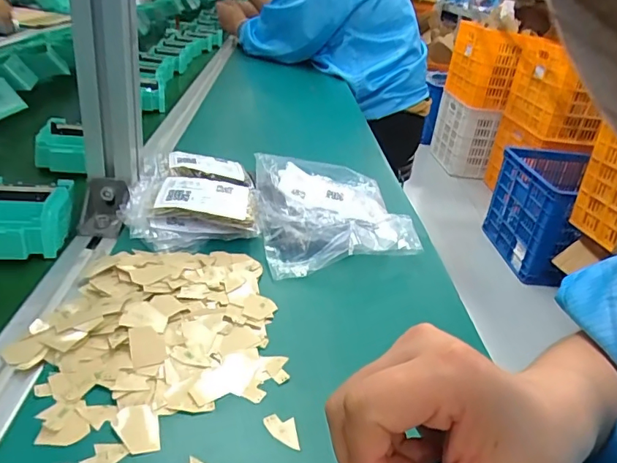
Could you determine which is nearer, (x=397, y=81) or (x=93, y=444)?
(x=93, y=444)

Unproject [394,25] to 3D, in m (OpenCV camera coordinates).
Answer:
(0.217, -0.522, 1.194)

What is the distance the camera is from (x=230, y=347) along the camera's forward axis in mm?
335

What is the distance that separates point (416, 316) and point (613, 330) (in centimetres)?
14.9

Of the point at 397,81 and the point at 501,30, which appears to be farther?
the point at 501,30

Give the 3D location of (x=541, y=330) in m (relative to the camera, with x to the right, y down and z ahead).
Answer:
(1.163, 0.494, 2.373)

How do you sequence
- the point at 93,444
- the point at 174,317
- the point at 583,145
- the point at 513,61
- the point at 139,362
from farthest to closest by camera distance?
the point at 513,61 → the point at 583,145 → the point at 174,317 → the point at 139,362 → the point at 93,444

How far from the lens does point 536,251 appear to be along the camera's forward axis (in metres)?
1.714

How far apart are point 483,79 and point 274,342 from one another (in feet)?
7.585

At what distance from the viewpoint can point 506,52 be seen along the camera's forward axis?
2270 millimetres

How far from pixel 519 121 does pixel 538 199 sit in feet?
2.000

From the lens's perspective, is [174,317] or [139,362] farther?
[174,317]

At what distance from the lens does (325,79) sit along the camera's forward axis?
113.5 centimetres

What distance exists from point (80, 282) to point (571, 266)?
5.194ft

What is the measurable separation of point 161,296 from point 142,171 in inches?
7.29

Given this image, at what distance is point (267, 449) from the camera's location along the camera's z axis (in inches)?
10.78

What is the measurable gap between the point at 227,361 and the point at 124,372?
0.206ft

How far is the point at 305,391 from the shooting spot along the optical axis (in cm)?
31.2

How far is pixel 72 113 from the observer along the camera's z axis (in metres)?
0.748

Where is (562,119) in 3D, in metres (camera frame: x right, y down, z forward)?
(1.091, -0.482, 2.010)

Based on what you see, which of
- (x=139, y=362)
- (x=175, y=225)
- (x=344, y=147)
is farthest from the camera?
(x=344, y=147)

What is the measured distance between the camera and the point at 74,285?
36.9 cm

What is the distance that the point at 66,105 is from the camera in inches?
29.35
